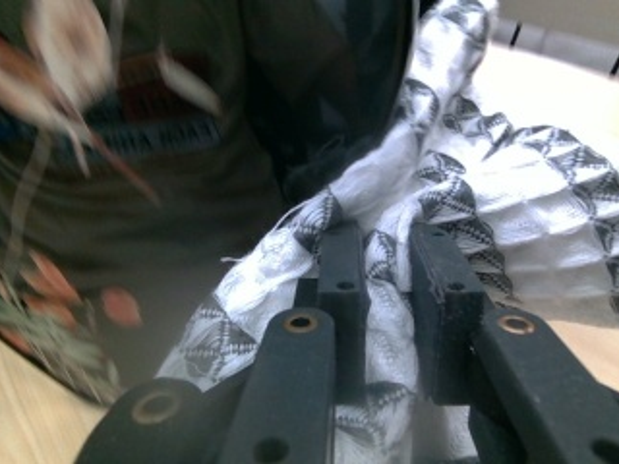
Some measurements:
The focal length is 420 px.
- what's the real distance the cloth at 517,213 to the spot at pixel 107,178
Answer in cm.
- 11.5 centimeters
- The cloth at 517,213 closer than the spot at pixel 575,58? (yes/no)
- yes
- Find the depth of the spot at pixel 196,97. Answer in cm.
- 11.7 centimeters
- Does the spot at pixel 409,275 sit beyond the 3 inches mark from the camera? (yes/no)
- yes
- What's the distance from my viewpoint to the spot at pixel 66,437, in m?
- 0.214 meters
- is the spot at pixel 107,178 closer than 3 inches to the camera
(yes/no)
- no
